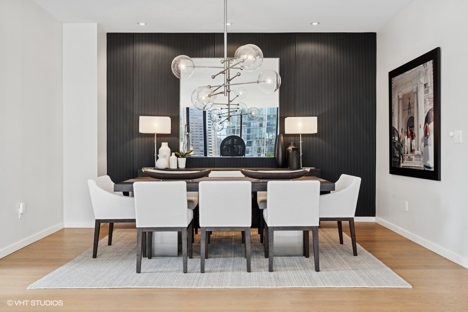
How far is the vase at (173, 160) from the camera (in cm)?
612.0
